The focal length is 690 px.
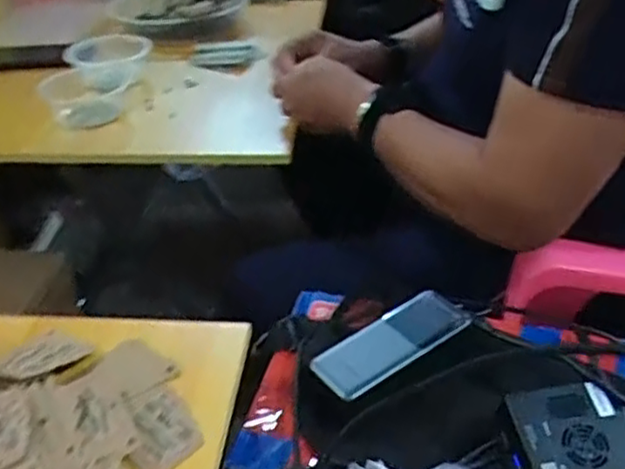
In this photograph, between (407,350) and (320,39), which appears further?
(320,39)

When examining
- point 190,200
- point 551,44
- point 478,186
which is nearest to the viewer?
point 551,44

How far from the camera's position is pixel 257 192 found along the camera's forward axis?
1351 mm

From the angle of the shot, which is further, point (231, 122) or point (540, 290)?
point (231, 122)

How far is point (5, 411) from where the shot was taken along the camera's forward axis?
450 mm

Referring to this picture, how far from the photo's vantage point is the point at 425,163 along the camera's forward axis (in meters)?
0.654

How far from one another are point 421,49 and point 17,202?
120.3 centimetres

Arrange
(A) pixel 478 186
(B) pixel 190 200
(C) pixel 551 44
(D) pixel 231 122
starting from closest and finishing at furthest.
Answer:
1. (C) pixel 551 44
2. (A) pixel 478 186
3. (D) pixel 231 122
4. (B) pixel 190 200

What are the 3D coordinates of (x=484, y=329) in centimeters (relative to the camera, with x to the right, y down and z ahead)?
(13.9, 7.7, 56.0)

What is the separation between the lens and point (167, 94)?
102.0 cm

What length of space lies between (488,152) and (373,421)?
257mm

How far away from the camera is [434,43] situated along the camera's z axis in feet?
2.606

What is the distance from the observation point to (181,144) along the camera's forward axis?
3.364 ft

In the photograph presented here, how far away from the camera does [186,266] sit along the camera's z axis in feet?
5.091

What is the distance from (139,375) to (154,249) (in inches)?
41.29

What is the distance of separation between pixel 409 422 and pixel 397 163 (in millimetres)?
282

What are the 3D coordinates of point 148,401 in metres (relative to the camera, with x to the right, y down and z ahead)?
(-0.117, 0.119, 0.494)

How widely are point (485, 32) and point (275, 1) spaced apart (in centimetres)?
70.6

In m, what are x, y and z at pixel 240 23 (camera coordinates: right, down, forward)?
(-0.132, -0.386, 1.264)

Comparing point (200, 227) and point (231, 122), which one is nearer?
point (231, 122)

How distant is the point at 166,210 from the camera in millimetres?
1478

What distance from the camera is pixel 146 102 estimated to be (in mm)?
970

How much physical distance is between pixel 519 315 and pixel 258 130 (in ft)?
1.736
